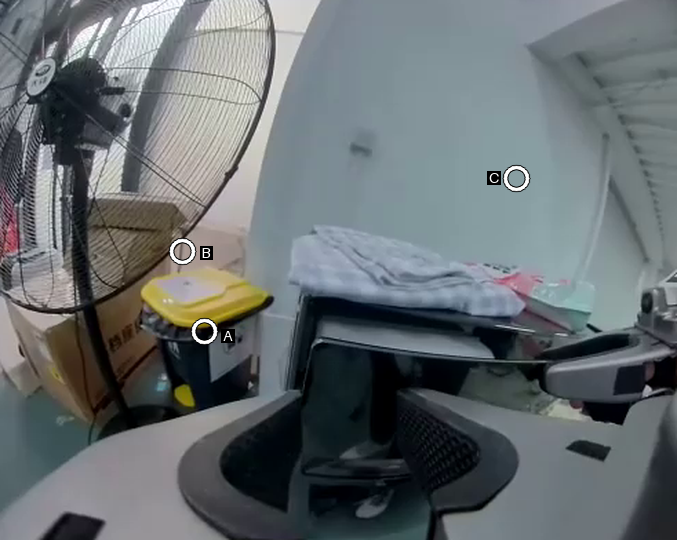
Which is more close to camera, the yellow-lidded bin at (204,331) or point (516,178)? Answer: the yellow-lidded bin at (204,331)
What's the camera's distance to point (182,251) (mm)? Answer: 957 millimeters
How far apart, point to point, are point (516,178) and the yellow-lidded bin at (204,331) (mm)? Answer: 1573 millimeters
